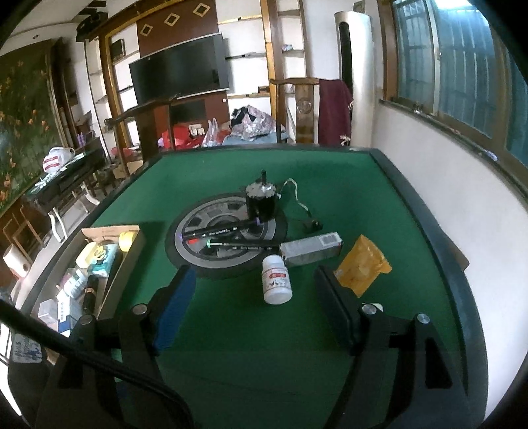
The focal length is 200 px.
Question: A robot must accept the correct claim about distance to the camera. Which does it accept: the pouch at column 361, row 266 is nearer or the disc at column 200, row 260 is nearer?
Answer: the pouch is nearer

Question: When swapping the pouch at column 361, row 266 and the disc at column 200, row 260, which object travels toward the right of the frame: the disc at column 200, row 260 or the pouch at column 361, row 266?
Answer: the disc

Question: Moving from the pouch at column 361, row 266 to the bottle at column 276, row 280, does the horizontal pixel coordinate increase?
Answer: no

